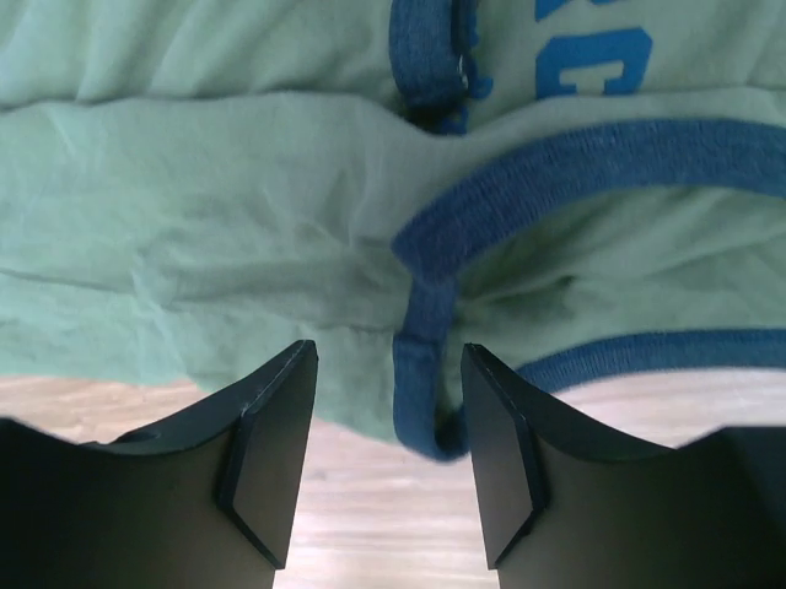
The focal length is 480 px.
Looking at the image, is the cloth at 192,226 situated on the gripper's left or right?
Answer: Left
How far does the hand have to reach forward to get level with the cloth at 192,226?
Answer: About 0.05 meters
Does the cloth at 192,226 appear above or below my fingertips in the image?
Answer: Above
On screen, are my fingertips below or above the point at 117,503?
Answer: Above
